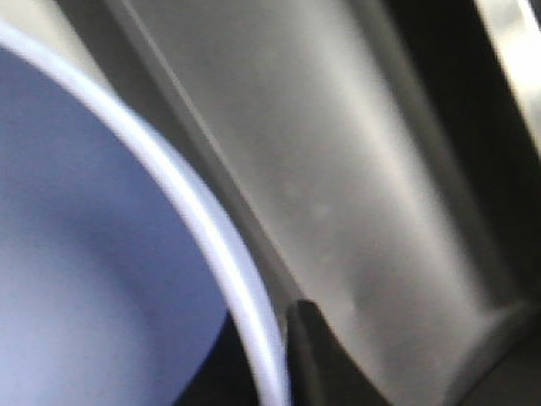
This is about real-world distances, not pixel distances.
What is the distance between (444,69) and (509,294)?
0.382 feet

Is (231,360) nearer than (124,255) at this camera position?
Yes

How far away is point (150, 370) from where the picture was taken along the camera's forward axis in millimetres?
148

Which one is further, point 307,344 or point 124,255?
point 124,255

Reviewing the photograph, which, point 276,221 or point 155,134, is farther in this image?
point 276,221

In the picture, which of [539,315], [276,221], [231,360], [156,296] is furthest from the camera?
[539,315]

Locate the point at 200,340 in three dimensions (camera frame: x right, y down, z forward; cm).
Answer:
(-1.6, 3.1, 14.1)

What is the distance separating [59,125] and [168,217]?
31 mm

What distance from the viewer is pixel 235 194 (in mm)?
252

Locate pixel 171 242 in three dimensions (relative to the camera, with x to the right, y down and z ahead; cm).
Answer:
(-2.2, 0.9, 13.7)

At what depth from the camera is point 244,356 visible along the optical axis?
0.304 feet

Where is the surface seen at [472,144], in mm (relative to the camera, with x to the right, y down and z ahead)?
(88, -26, 265)

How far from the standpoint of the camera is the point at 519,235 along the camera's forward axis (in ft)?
0.919

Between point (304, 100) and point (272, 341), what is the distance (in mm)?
178

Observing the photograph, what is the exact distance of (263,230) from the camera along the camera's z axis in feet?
0.859

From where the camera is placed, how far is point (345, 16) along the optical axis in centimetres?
25.4

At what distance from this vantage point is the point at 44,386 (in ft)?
0.488

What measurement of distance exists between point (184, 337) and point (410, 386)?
179 mm

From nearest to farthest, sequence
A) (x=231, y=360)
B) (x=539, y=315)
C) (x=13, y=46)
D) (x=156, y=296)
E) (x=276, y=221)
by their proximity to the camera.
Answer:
(x=231, y=360) < (x=13, y=46) < (x=156, y=296) < (x=276, y=221) < (x=539, y=315)

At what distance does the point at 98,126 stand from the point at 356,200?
0.168 meters

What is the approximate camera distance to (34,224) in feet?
0.491

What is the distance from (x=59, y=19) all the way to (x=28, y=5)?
15mm

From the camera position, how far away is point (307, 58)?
0.257m
